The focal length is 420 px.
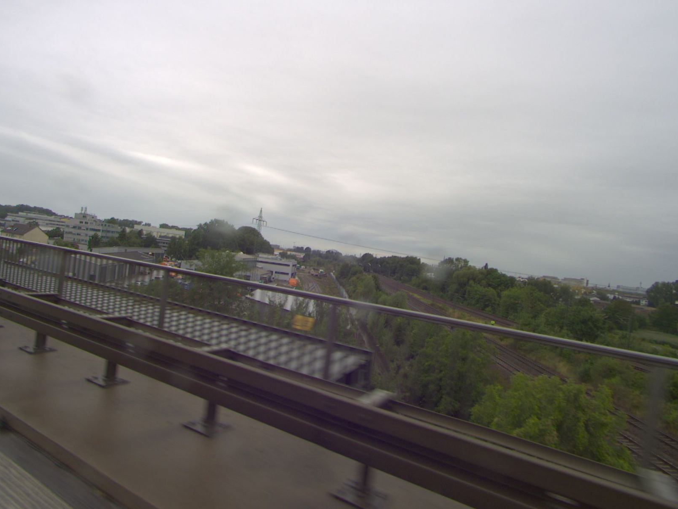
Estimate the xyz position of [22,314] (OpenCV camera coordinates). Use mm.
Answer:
(-3171, 581, 4025)

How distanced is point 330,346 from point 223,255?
50.2 feet

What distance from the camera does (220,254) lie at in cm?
3796

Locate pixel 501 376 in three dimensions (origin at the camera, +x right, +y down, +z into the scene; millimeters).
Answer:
(19490, 14153, 50968)

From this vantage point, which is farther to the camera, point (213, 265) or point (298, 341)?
point (213, 265)

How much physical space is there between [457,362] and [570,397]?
18305mm

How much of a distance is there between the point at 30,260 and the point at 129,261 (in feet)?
8.07

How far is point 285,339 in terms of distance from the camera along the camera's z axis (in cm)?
2333

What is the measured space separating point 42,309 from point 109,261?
5.58 ft

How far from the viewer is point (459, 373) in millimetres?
45097

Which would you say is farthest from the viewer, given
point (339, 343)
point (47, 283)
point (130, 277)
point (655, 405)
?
point (655, 405)

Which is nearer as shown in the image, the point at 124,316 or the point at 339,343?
the point at 124,316

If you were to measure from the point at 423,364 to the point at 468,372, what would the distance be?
18.4 ft

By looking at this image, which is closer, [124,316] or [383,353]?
[124,316]

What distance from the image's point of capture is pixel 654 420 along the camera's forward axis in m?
43.0

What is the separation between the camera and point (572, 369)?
59159 mm

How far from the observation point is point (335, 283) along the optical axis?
29.6 m

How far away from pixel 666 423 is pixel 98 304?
170 ft

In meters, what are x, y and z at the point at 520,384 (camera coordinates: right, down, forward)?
(12.43, 8.56, 29.11)

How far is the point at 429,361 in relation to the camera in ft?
156

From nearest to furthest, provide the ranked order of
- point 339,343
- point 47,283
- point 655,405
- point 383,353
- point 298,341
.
point 47,283 → point 298,341 → point 339,343 → point 655,405 → point 383,353

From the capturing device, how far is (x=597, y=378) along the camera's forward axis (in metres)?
54.8

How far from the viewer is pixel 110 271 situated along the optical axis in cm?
540
